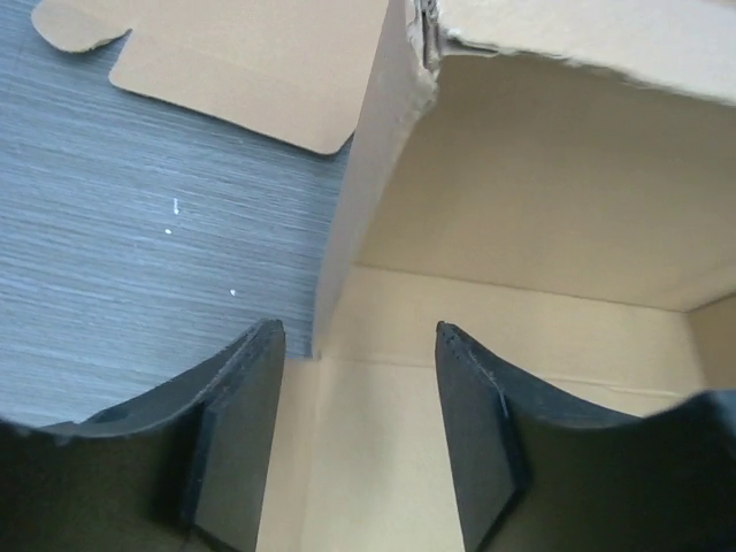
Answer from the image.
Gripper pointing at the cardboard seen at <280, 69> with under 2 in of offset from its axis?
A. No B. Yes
A. No
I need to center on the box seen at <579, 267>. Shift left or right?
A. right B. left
A. right
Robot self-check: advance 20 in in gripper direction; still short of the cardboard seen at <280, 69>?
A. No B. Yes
A. No
